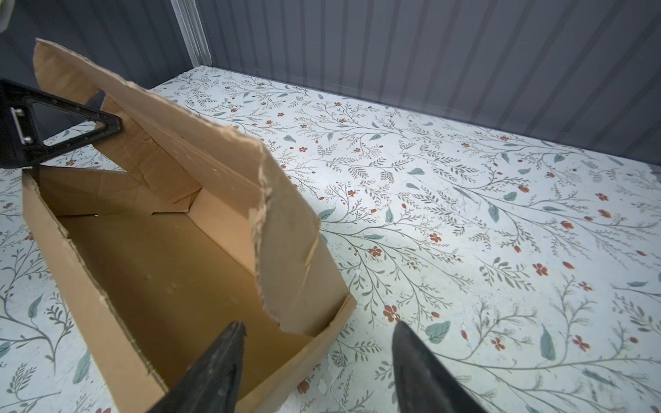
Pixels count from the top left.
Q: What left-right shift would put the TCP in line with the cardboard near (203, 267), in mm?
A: Left: 127 mm
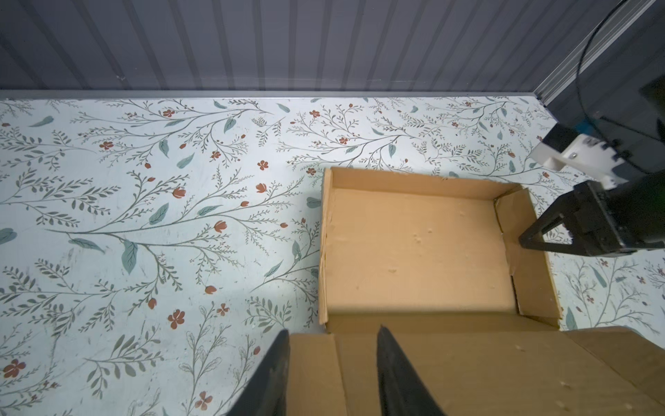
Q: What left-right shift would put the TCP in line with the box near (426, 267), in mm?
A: Right: 129 mm
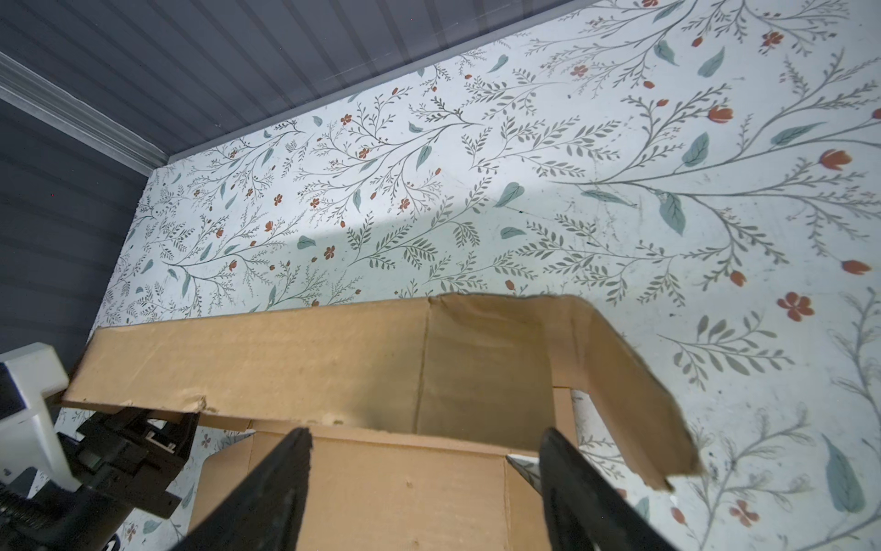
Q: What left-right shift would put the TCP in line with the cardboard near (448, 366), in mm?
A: Right: 9 mm
